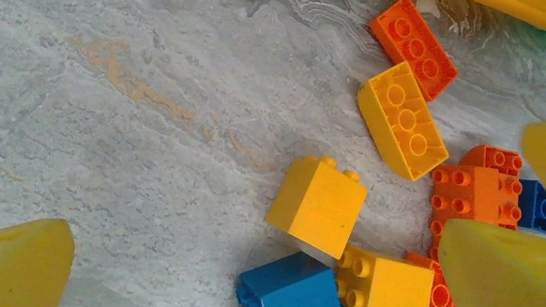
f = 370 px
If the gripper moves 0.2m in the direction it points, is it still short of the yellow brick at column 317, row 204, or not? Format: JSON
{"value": false}
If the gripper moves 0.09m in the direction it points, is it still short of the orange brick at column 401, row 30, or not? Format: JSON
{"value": true}
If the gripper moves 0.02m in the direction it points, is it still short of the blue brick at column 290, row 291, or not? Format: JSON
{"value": true}
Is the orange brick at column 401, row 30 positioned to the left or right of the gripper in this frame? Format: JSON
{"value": "right"}
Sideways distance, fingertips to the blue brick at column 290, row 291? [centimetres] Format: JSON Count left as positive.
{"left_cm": -1.7}
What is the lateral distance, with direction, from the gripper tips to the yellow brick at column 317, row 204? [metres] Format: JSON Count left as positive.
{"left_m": -0.031}
